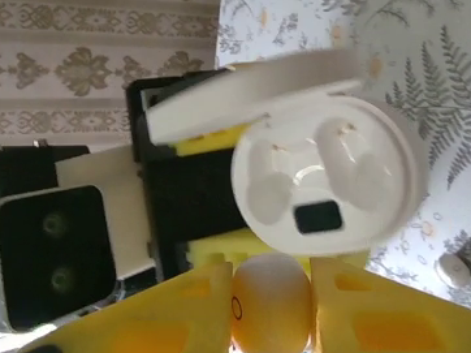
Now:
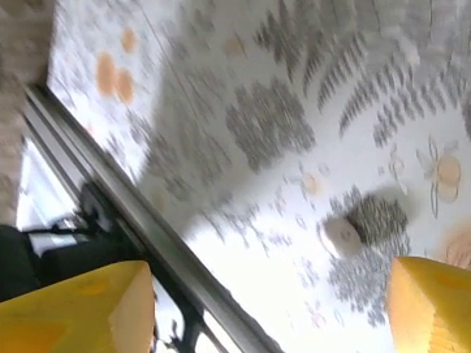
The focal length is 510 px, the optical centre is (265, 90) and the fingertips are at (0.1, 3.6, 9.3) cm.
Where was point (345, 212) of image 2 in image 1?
[456, 251]
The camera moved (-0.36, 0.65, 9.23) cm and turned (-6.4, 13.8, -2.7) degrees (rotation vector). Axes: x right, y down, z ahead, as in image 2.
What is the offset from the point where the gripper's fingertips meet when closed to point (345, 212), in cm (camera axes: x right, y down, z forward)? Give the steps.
Match in image 1: (456, 251)
Lens distortion: small, but there's too little parallax to triangulate reliably
Estimated depth ≈ 24.9 cm
Right of the camera = (x − centre x) × depth ÷ focal length = (345 − 265) × 24.9 ÷ 510 = 3.9 cm
Down from the camera = (y − centre y) × depth ÷ focal length = (212 − 90) × 24.9 ÷ 510 = 6.0 cm
Offset = (right, down, depth) − fingertips = (3.9, 6.0, 24.9) − (0.1, 3.6, 9.3) = (3.8, 2.4, 15.6) cm
If I closed now, would that point be between the fingertips? no
